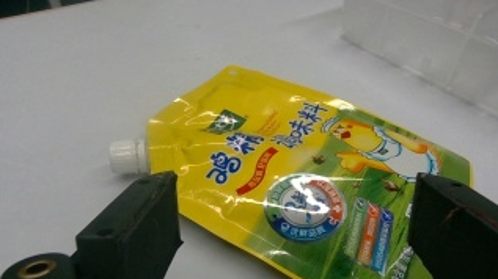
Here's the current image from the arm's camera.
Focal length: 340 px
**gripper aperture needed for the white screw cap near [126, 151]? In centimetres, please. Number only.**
2.0

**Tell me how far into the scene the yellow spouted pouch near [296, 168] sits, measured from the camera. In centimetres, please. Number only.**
19.5

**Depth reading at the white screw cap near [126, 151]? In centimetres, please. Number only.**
20.0

